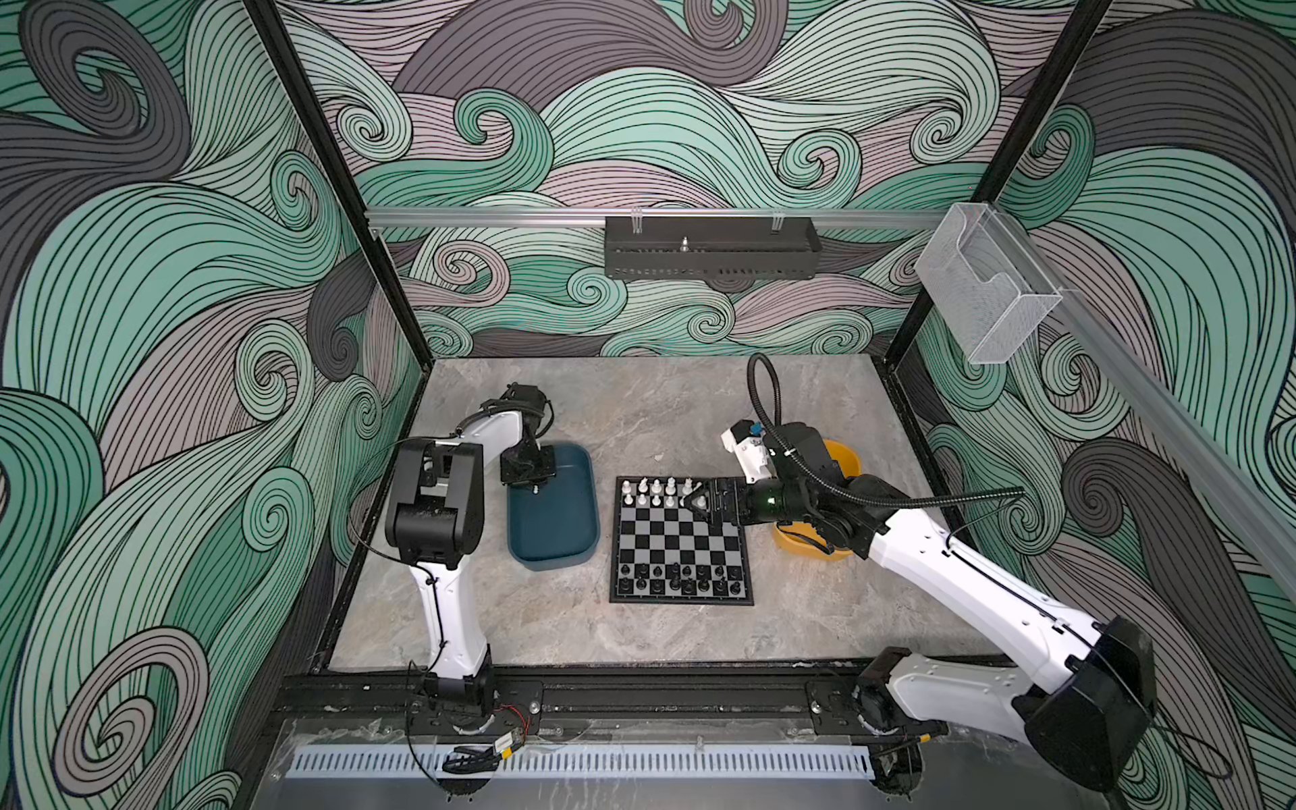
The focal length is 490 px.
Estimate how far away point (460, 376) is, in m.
1.216
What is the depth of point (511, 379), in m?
1.210
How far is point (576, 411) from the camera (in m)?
1.151
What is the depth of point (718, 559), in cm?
88.7
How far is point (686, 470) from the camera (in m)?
1.039
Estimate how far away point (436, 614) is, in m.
0.591
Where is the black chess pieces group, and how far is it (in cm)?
(681, 578), 86.1 cm
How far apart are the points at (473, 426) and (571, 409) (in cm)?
50.4
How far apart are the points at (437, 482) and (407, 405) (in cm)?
69.1
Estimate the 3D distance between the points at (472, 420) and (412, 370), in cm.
68.0
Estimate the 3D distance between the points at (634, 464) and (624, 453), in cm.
3.7
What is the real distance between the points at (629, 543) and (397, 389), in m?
0.669
